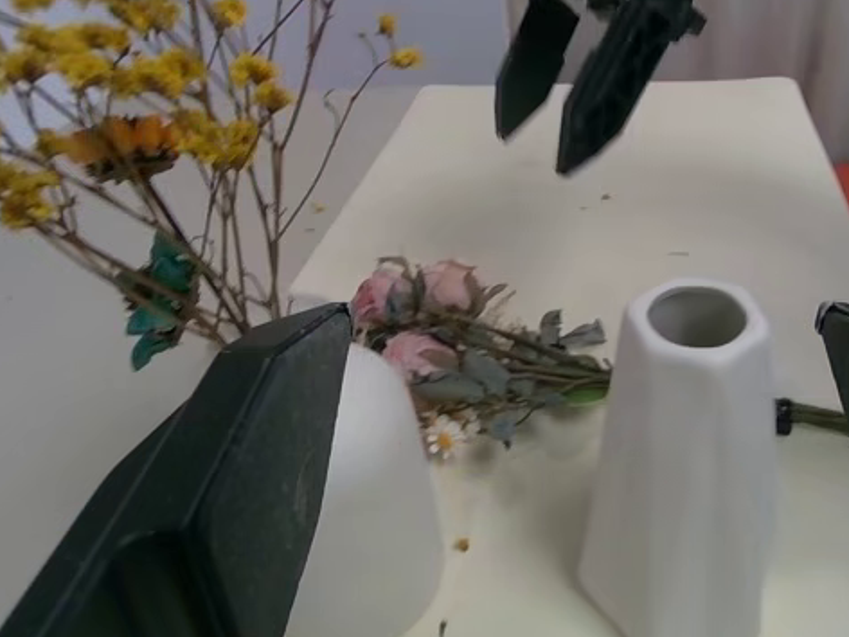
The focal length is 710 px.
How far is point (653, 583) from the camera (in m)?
0.241
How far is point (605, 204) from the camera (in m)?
0.541
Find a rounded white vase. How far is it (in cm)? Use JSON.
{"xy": [682, 519], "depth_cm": 22.6}
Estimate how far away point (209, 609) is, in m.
0.062
